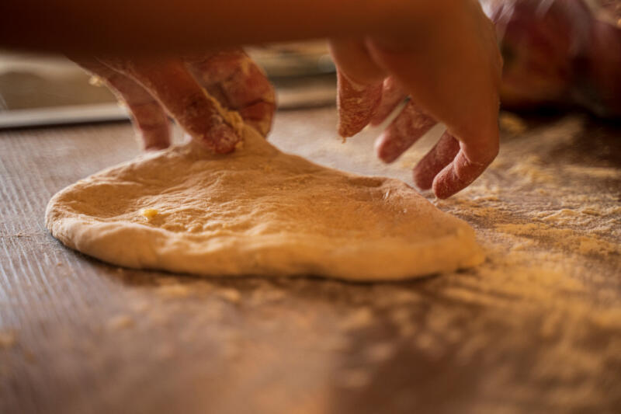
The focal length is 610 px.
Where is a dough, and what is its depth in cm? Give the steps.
Pixel: (257, 217)
Endpoints: (49, 204), (474, 238)
Size in the image = sqrt((474 - 49)**2 + (238 - 204)**2) = 426 px
True size ~ 23.5 cm
Depth = focal length * true size / size in the image = 610 * 23.5 / 426 = 33.7 cm
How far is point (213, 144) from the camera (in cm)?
39.7
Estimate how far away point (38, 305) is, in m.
0.299
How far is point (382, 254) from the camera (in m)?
0.301
